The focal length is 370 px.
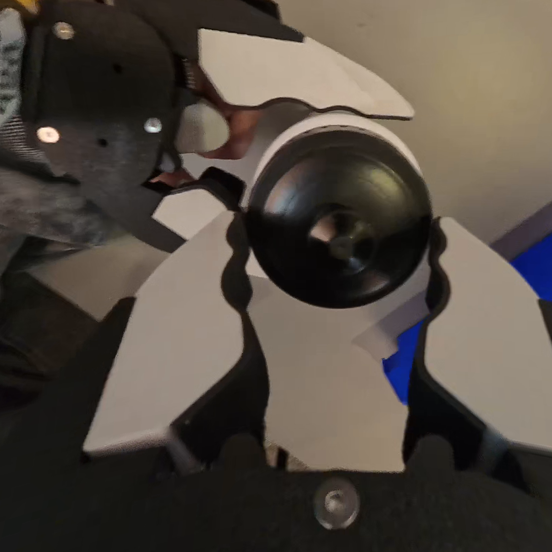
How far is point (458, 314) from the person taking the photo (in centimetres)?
7.9

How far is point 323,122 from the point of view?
13.0 cm

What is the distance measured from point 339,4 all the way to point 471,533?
322mm

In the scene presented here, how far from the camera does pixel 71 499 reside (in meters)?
0.06

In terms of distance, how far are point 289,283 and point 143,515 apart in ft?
0.30

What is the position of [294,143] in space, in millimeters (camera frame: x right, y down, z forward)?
(8, -44, 118)

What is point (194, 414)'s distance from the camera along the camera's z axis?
6.9 cm

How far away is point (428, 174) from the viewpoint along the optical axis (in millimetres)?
303

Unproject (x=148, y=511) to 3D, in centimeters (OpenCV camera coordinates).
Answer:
(-1.5, 3.0, 5.4)

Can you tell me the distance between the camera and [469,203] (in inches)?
12.11

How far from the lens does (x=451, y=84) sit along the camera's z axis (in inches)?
10.57

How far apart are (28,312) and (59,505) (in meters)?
0.47

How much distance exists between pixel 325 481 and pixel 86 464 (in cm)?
3.7

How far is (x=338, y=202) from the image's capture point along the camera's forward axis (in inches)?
4.56

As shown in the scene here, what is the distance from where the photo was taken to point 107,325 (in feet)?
0.29

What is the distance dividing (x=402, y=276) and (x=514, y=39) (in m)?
0.26

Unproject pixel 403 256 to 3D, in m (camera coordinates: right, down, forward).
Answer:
(0.047, -0.008, 0.125)

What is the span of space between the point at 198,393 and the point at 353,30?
0.30 meters
